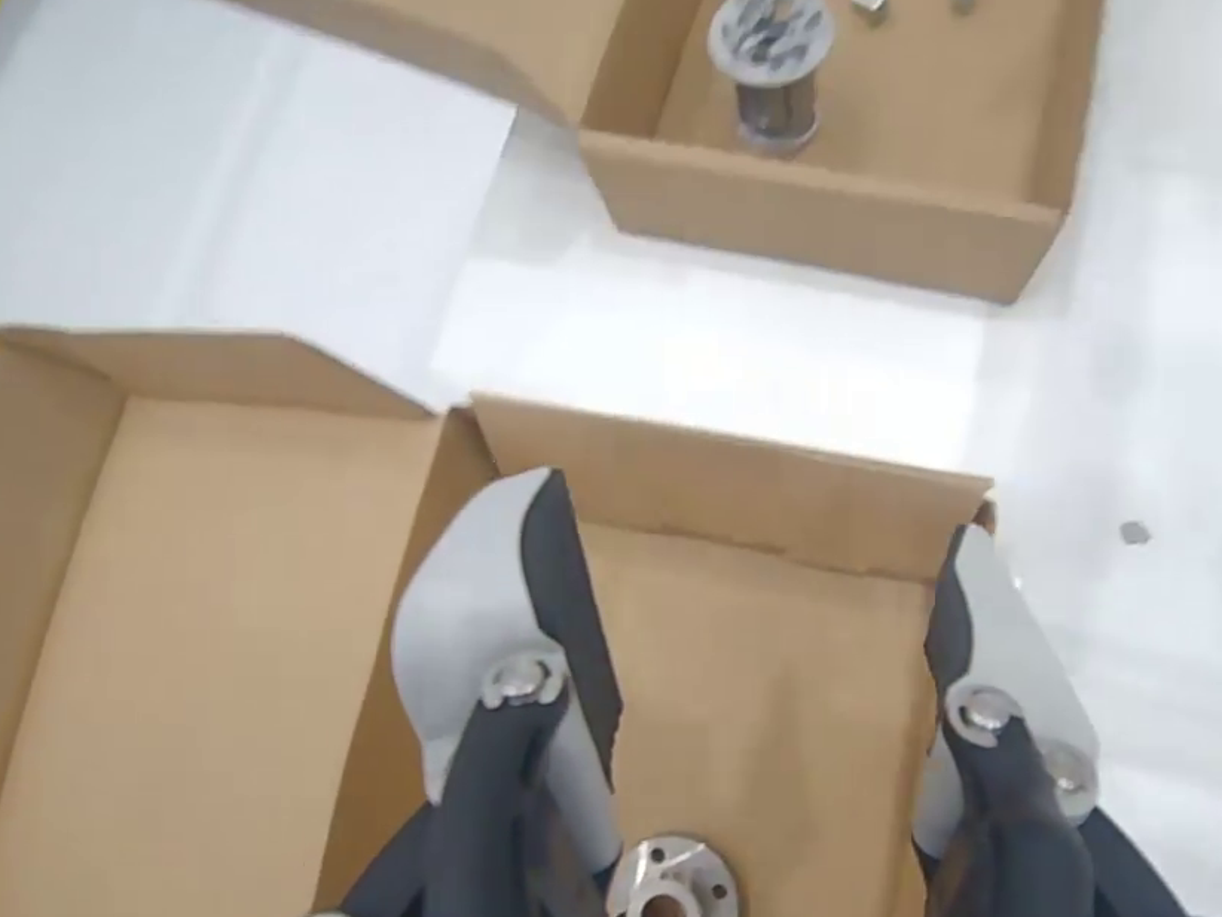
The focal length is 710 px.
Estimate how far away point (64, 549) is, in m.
0.32
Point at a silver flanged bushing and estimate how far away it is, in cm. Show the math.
Position in the image: (769, 34)
Endpoints: (709, 53), (814, 73)
Span in pixels = √((814 - 709)² + (73 - 53)²) = 107 px
Actual span ≈ 4.8 cm
Distance = focal length × actual span / span in pixels = 710 × 4.8 / 107 = 31.9 cm
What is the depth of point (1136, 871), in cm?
8.1
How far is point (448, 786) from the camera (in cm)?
8.4
